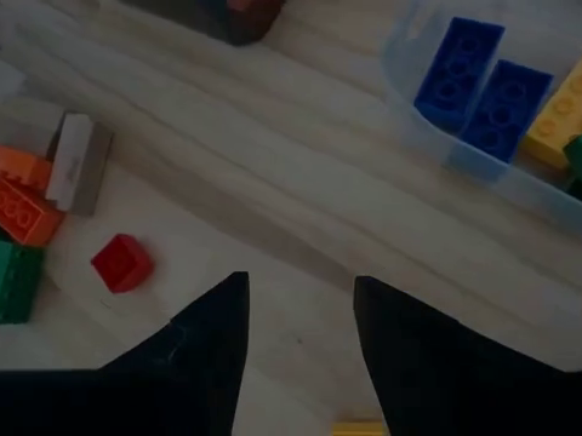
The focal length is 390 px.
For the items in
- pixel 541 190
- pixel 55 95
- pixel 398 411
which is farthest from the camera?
pixel 55 95

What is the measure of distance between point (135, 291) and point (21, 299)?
97mm

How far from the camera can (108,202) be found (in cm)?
31.8

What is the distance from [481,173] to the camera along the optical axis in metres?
0.244

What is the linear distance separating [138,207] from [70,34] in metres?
0.195

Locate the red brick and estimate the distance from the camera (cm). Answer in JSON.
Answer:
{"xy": [121, 262], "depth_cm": 27.9}

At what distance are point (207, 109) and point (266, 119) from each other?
0.051 meters

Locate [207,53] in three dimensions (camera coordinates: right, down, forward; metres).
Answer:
(-0.070, -0.137, 0.325)

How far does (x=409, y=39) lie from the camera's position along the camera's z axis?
290 millimetres

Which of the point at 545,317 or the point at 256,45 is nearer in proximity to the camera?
the point at 545,317

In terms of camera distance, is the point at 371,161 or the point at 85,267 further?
the point at 85,267

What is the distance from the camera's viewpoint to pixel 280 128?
0.978 ft

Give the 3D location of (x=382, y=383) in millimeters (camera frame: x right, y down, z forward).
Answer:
(20, 37, 89)

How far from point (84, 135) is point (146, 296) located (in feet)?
0.462

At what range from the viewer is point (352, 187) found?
0.278m

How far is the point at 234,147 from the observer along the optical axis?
304mm

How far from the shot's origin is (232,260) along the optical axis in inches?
11.28

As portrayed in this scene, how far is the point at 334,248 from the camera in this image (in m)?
0.273
